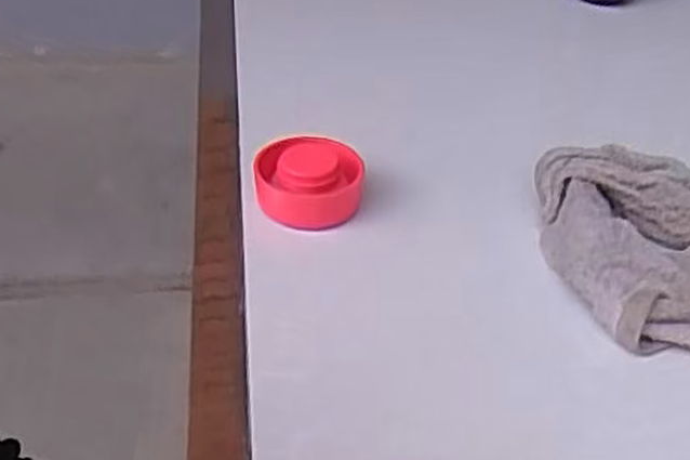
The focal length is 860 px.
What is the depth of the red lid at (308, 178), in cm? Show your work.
Edge pixels: (253, 182), (364, 182)
Physical size: about 7.2 cm
Size in pixels = 364 - 253 = 111 px
Depth = focal length * physical size / size in pixels = 860 * 7.2 / 111 = 55.8 cm
